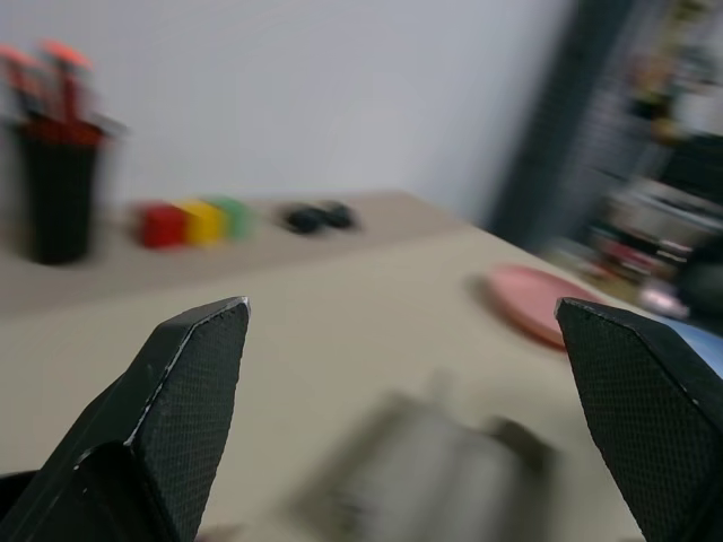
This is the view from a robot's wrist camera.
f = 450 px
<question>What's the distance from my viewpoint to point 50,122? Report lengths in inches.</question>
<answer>14.0</answer>
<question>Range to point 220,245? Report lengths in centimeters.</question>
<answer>53.0</answer>
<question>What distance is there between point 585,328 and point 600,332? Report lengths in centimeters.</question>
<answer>0.6</answer>
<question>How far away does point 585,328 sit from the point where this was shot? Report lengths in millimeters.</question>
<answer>93</answer>
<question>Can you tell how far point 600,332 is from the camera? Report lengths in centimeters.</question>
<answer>8.7</answer>
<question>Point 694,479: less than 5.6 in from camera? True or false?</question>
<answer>true</answer>
